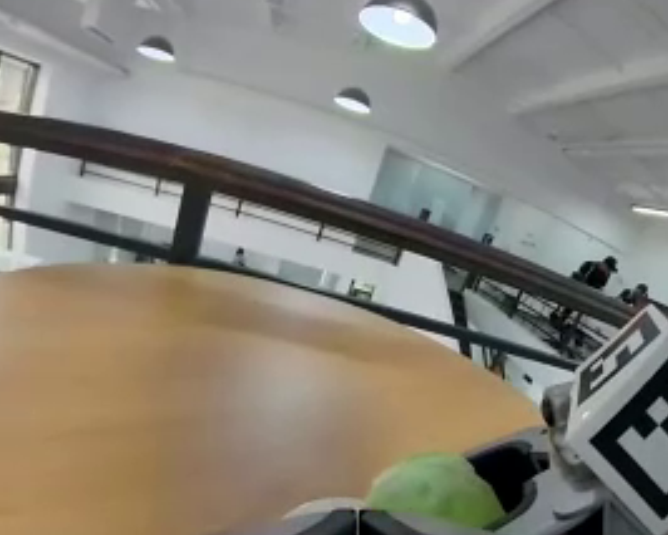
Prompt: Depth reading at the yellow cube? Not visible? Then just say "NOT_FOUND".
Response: NOT_FOUND

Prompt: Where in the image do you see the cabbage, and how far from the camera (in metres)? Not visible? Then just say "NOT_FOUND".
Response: (435, 493), 0.18 m

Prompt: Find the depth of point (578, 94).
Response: 4.66 m

